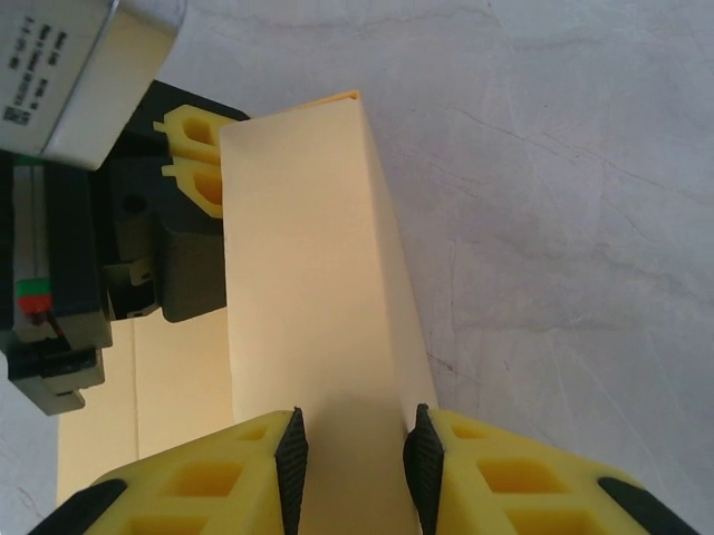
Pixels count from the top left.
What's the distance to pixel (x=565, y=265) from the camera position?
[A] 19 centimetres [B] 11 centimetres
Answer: A
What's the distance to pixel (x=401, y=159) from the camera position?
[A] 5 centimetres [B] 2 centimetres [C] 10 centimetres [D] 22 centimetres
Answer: D
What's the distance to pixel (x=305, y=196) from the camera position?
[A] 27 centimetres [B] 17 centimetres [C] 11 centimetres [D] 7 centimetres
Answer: C
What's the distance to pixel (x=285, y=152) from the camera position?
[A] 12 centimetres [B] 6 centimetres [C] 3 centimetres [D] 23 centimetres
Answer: A
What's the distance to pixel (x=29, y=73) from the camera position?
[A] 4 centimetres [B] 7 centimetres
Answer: B
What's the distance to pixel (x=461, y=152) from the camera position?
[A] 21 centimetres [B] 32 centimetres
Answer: A
